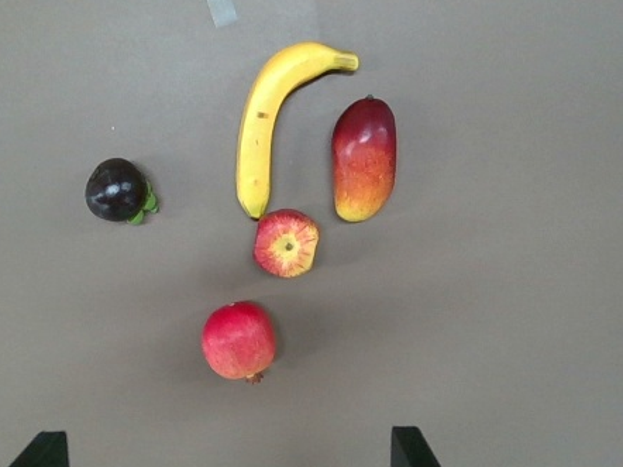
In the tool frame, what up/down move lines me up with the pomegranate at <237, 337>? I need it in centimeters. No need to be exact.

7 centimeters down.

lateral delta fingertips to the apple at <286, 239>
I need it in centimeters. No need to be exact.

3 centimeters to the right.

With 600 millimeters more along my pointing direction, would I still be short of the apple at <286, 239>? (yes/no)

No.

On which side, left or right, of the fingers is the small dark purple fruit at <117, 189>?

Left.

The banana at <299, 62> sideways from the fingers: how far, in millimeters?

40 millimeters to the right.

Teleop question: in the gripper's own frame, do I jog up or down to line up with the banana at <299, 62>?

Up.

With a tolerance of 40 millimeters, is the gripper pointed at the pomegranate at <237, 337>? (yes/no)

No.

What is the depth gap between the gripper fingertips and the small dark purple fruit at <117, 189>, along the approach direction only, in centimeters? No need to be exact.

37 centimeters.

